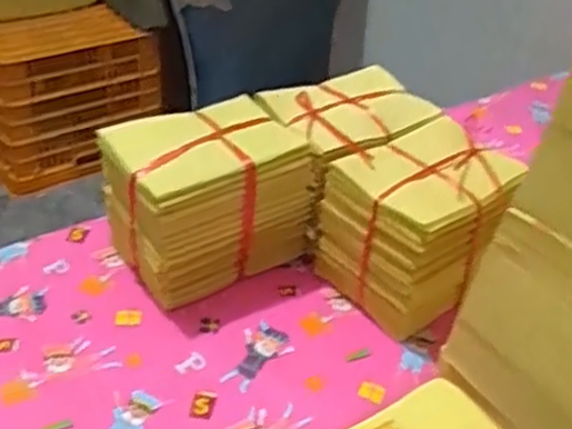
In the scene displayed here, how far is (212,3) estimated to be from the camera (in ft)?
4.487

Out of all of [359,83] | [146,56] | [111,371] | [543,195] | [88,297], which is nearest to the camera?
[543,195]

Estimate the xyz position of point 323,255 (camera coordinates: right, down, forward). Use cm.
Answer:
(3.6, 3.8, 73.5)

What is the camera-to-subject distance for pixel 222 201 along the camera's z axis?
675mm

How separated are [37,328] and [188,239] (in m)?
0.152

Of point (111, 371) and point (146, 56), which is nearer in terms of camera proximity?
point (111, 371)

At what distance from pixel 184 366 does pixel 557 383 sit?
0.976 ft

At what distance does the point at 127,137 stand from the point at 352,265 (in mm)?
236

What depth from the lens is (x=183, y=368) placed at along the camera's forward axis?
0.661 meters

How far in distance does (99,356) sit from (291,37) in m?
1.028

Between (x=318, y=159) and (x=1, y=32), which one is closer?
(x=318, y=159)

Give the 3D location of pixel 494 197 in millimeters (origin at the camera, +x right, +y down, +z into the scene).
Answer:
(181, -15, 673)

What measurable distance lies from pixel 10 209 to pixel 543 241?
1585 millimetres

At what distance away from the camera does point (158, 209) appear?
2.121ft

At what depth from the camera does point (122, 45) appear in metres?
2.009

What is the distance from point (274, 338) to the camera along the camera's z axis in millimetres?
696

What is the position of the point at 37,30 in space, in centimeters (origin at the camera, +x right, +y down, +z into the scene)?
(-61.9, -45.8, 196.5)

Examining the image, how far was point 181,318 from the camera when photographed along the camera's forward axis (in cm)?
70.6

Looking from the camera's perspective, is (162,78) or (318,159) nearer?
(318,159)

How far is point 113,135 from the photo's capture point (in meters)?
0.715

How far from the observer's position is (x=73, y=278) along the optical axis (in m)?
0.737

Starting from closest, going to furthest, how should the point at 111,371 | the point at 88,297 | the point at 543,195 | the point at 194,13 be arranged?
1. the point at 543,195
2. the point at 111,371
3. the point at 88,297
4. the point at 194,13

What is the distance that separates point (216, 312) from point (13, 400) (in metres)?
0.186
